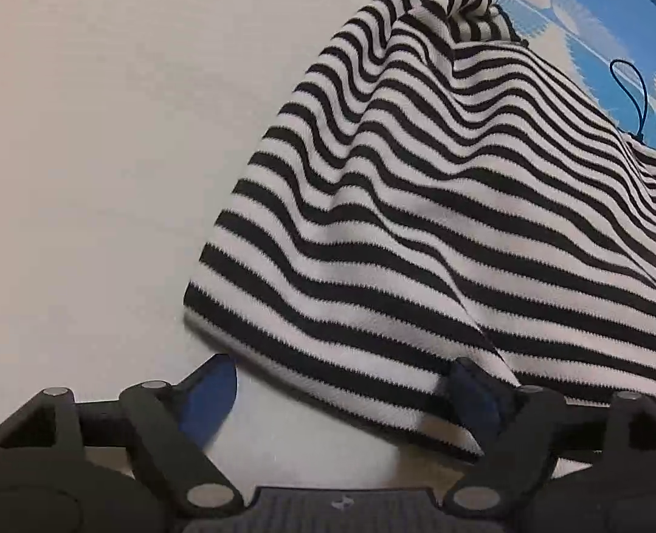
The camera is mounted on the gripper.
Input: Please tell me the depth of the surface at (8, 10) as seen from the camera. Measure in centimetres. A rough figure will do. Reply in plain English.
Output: The distance between the lens and the surface at (8, 10) is 21 cm.
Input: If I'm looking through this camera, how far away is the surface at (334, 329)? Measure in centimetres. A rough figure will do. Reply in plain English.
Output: The surface at (334, 329) lies at roughly 16 cm from the camera.
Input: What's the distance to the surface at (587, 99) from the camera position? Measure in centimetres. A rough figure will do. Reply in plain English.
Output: Looking through the camera, the surface at (587, 99) is about 24 cm away.
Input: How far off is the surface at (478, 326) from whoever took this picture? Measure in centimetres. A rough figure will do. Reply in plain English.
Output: Judging by eye, the surface at (478, 326) is 17 cm from the camera.
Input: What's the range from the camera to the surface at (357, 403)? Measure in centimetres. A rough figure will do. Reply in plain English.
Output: The camera is separated from the surface at (357, 403) by 16 cm.
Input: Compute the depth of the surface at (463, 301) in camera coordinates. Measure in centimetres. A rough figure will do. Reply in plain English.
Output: The estimated depth of the surface at (463, 301) from the camera is 17 cm.
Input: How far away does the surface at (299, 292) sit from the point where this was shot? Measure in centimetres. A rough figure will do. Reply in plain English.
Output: Relative to the camera, the surface at (299, 292) sits at a depth of 16 cm.
